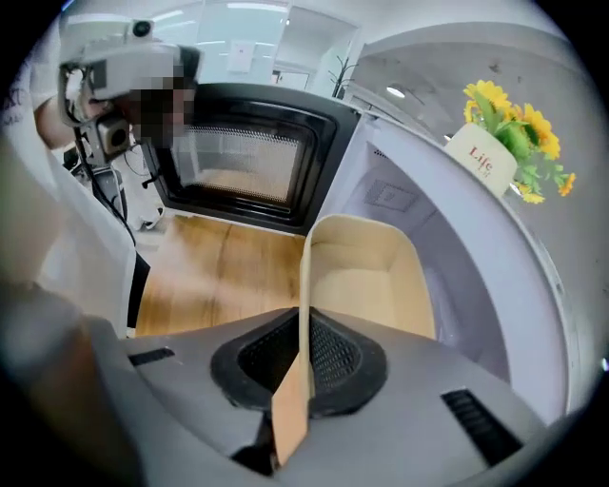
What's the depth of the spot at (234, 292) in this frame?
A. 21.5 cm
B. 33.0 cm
A.

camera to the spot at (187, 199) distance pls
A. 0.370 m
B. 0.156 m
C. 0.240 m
C.

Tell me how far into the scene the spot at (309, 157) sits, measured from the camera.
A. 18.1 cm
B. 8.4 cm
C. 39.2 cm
A.

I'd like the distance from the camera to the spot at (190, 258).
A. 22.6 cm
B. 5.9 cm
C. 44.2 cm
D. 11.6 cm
A.

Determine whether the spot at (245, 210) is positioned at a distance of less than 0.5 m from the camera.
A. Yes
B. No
A.

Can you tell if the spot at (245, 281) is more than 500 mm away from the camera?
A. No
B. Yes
A.

